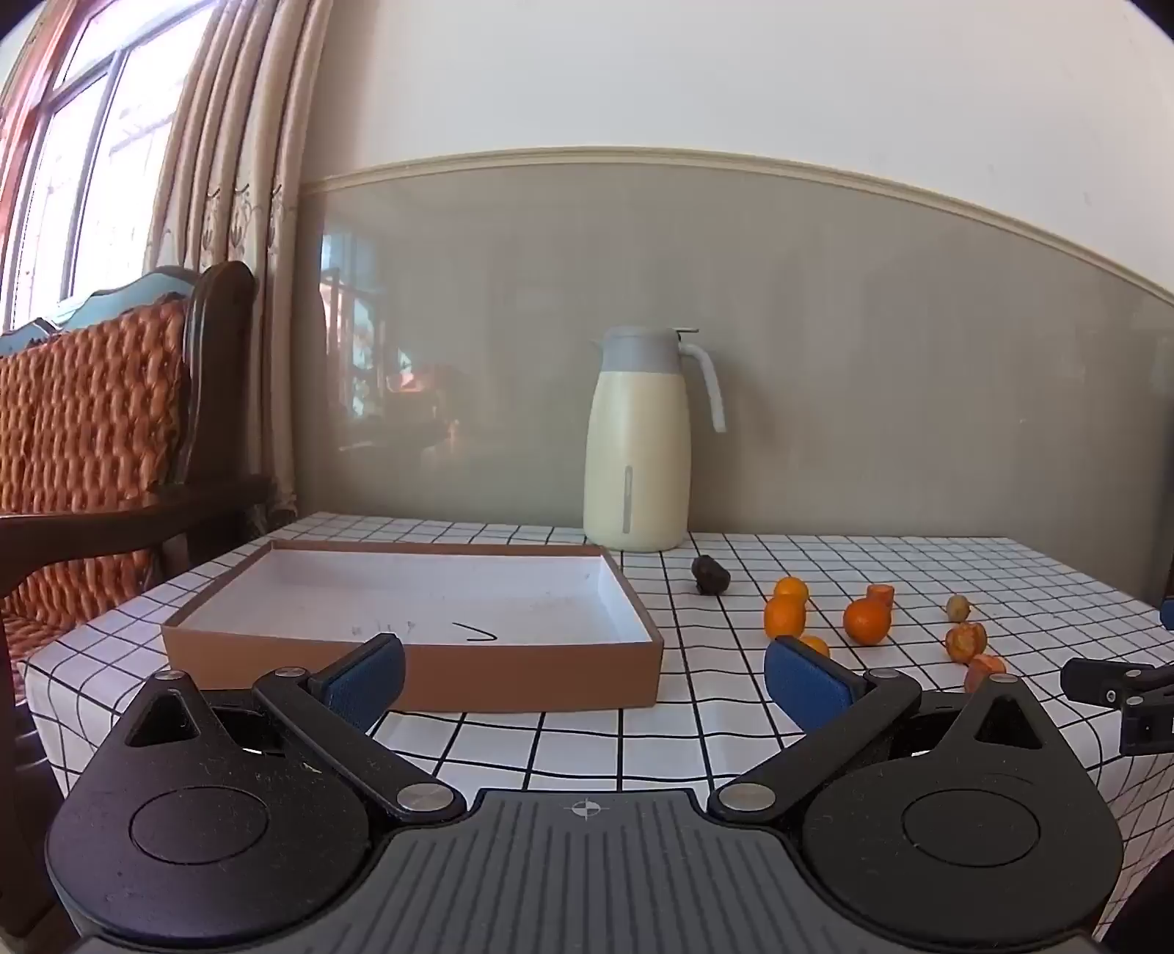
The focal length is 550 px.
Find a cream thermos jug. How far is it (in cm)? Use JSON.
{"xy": [637, 432], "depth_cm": 64.1}
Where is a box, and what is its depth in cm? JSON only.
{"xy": [499, 627], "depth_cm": 44.0}
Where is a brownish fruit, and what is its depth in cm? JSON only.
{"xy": [968, 637], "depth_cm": 35.3}
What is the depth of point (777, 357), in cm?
75.0
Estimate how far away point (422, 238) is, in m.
0.751
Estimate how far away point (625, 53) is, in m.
0.680
